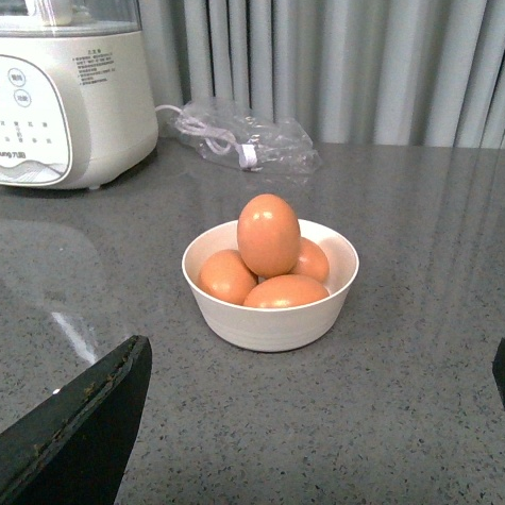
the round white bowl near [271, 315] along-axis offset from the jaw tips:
11.6 cm
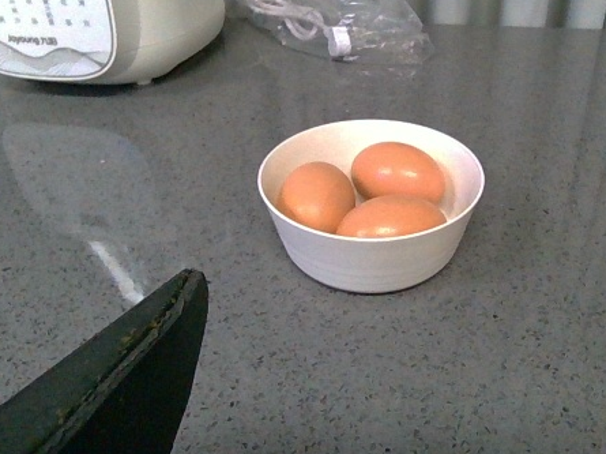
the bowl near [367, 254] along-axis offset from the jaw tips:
11.6 cm
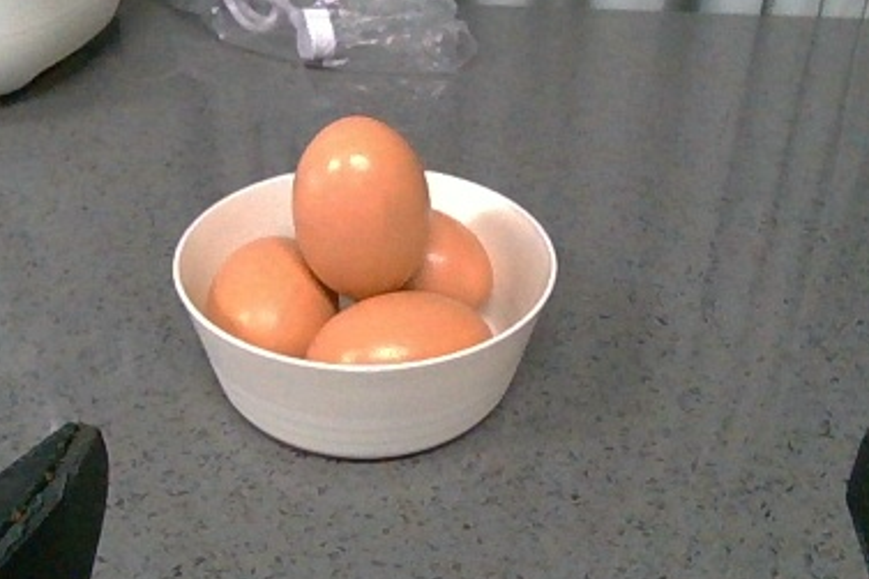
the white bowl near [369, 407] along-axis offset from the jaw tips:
12.0 cm
